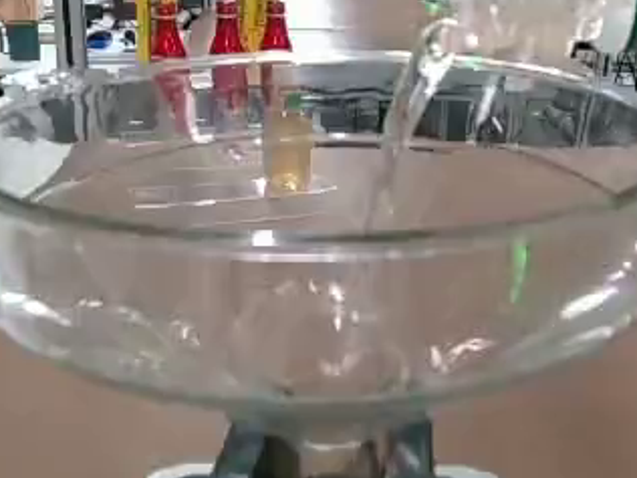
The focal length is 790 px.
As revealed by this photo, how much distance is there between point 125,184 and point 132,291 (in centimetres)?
8.5

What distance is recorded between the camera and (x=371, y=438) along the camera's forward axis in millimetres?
130

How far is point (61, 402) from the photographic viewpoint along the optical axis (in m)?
0.696

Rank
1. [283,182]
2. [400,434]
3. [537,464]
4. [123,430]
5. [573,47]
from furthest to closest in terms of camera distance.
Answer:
[123,430] → [537,464] → [283,182] → [573,47] → [400,434]

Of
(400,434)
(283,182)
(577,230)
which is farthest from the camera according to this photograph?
(283,182)

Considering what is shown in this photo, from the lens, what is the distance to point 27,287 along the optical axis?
0.374ft

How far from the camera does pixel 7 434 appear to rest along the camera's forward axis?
0.657 m

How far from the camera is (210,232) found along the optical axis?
0.106 meters

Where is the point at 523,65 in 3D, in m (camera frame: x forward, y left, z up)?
(0.182, -0.049, 0.042)

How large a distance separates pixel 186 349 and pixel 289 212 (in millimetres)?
100

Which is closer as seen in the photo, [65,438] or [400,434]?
[400,434]

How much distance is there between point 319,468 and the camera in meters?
0.136

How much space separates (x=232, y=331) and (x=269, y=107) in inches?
4.58

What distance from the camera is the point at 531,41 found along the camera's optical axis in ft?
0.581

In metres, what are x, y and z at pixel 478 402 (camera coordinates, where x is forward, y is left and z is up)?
(0.690, -0.141, -0.142)

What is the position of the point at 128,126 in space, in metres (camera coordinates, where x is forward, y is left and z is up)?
(0.193, 0.046, 0.028)

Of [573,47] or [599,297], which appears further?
[573,47]

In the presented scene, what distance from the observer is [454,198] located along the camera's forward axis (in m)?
0.195

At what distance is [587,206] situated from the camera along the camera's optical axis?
0.109m

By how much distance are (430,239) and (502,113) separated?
95 mm

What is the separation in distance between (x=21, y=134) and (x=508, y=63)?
111 millimetres

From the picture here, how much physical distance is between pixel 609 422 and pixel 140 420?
39.5 cm
